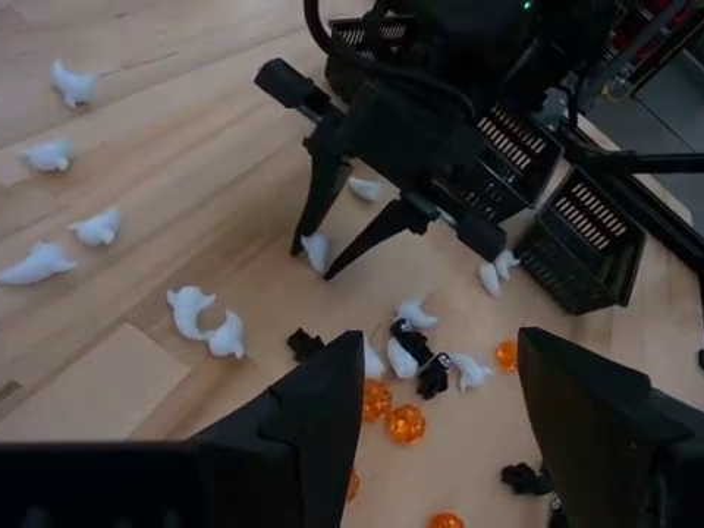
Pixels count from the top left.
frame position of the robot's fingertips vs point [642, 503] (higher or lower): higher
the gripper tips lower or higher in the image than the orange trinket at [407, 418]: higher
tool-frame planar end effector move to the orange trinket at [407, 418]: left: 1.0cm, then down: 13.2cm
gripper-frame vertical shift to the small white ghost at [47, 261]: down: 2.2cm
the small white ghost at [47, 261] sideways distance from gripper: left: 18.9cm
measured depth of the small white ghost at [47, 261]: 23.5cm
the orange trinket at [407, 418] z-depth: 29.3cm
